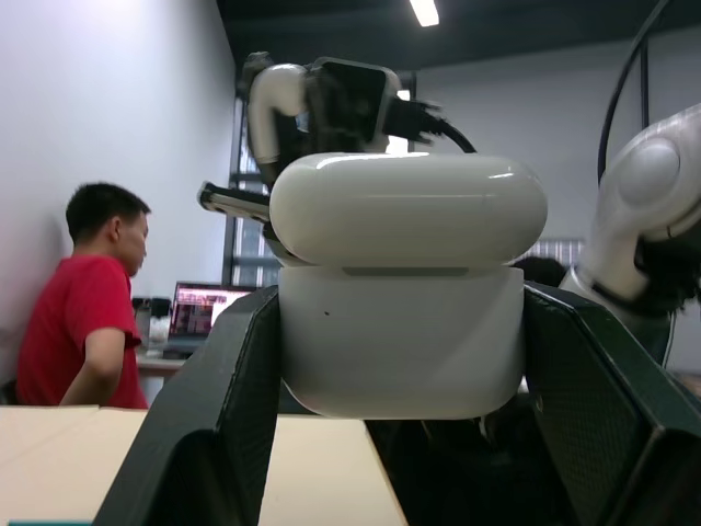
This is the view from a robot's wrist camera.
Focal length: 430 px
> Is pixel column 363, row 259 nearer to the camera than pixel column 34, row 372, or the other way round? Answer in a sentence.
Of pixel column 34, row 372 and pixel column 363, row 259, the shallower in depth is pixel column 363, row 259.
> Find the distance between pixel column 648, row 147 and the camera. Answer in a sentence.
Along the camera's viewing axis, pixel column 648, row 147 is 0.259 m out.
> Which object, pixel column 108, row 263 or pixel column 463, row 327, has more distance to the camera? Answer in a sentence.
Of pixel column 108, row 263 and pixel column 463, row 327, the more distant from the viewpoint is pixel column 108, row 263.
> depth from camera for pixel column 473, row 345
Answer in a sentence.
In this image, the depth of pixel column 473, row 345 is roughly 0.086 m.
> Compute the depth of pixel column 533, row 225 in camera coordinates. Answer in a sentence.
Measured from the camera, pixel column 533, row 225 is 0.081 m away.
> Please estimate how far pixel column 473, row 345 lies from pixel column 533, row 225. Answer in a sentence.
Between pixel column 473, row 345 and pixel column 533, row 225, the distance is 0.026 m.
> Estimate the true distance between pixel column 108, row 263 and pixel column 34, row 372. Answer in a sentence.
A string stretched from pixel column 108, row 263 to pixel column 34, row 372 would measure 0.286 m.
